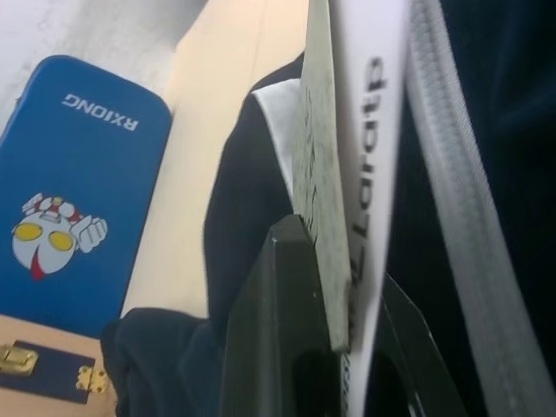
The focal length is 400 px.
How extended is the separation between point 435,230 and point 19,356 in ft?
1.157

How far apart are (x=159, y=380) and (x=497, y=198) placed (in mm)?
188

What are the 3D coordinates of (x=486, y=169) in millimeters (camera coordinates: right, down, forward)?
(50, -9, 97)

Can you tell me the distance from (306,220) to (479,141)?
0.047m

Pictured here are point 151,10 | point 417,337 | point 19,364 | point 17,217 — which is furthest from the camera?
point 151,10

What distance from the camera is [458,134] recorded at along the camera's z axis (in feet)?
0.286

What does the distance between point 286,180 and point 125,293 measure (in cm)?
40.2

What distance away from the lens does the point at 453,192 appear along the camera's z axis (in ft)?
0.282

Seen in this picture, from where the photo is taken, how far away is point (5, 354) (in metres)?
0.311

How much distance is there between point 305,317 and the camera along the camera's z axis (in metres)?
0.061

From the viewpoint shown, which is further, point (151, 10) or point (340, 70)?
point (151, 10)

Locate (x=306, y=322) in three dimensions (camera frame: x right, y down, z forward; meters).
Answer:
(0.004, 0.017, 0.061)

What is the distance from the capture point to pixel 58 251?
0.442 meters

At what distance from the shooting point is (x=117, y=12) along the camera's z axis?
760mm

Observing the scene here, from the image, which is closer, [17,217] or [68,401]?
[68,401]

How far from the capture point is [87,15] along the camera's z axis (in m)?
0.731

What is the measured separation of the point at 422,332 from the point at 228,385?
3.3cm

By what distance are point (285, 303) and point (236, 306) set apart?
11 millimetres

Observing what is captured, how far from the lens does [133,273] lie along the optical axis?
18.80 inches

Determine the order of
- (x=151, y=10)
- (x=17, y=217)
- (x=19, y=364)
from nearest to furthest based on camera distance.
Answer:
(x=19, y=364) → (x=17, y=217) → (x=151, y=10)

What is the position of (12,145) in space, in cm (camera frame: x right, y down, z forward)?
(-30.8, -7.4, 44.5)

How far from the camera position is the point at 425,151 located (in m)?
0.090

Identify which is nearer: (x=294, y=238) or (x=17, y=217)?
(x=294, y=238)
